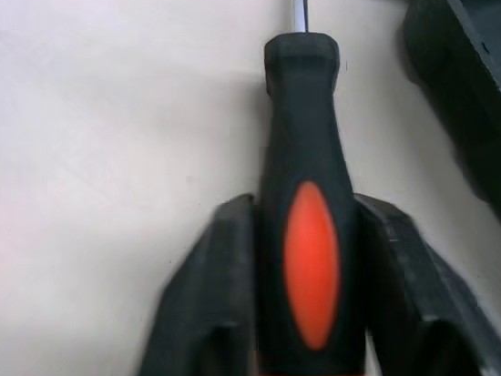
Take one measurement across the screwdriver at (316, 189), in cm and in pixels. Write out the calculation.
Actual size ≈ 2.2 cm
Edges: (260, 192), (352, 188)
Apparent size = √((352 − 260)² + (192 − 188)²) = 92 px
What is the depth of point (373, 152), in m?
0.110
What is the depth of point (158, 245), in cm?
9.5
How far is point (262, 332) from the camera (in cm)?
7.6
